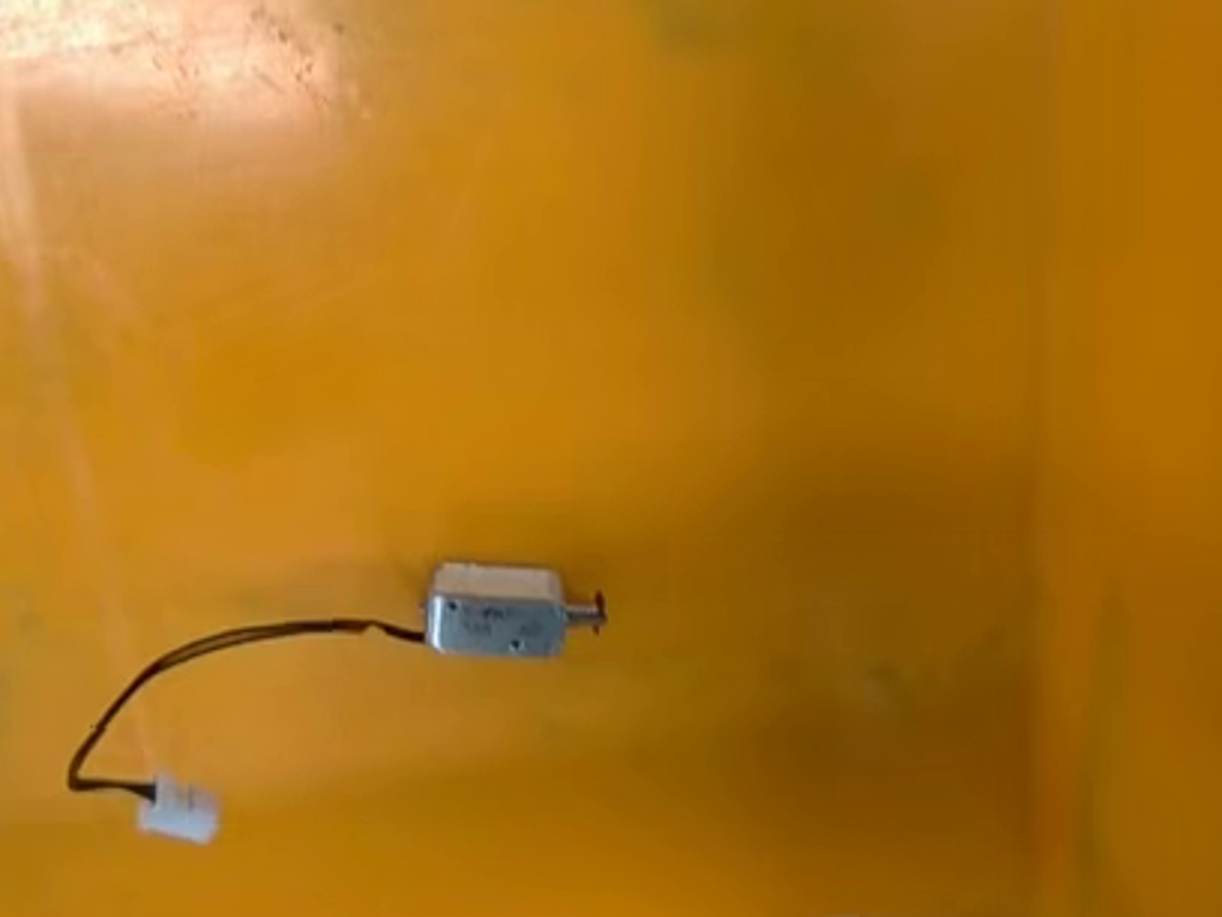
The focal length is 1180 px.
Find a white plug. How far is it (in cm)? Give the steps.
Pixel: (172, 810)
Opposite edges: (142, 801), (216, 818)
Apparent size = sqrt((216 - 142)^2 + (818 - 801)^2) = 76 px
Real size ≈ 1.3 cm
Depth = focal length * real size / apparent size = 1180 * 1.3 / 76 = 20.2 cm
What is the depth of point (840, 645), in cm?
19.6
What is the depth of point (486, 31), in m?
0.163
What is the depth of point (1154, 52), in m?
0.151
